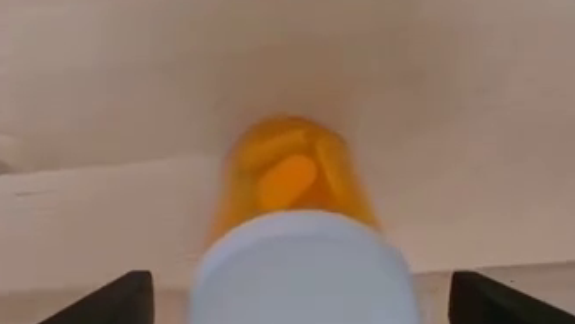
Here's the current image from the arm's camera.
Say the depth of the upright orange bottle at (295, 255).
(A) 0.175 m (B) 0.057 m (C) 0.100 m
C
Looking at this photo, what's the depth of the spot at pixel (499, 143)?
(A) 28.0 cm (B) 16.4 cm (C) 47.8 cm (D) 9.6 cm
B
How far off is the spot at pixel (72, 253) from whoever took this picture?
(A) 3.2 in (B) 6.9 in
B
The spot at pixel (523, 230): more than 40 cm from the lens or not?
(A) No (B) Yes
A
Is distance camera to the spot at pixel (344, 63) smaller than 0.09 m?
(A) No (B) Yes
A
